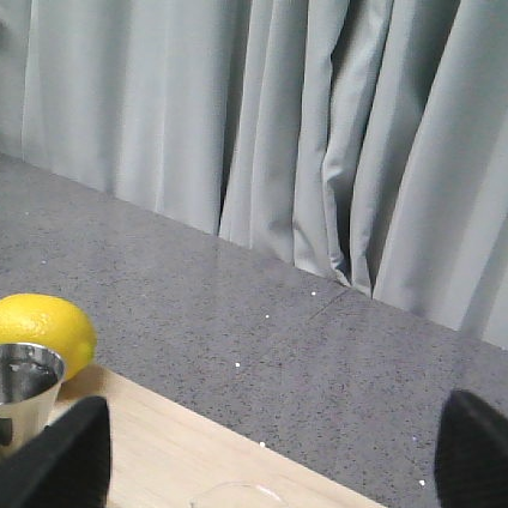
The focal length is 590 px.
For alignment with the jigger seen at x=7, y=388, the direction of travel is left.
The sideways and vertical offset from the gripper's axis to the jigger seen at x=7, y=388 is 127 millimeters left and 75 millimeters down.
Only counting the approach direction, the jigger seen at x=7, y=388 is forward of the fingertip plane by 143 millimeters.
